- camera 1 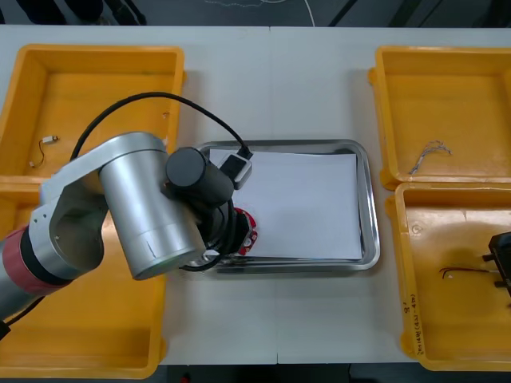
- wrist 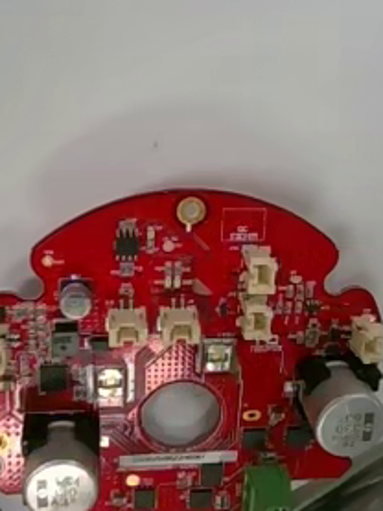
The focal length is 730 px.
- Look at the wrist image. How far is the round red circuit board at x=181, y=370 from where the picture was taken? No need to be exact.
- 16 cm.
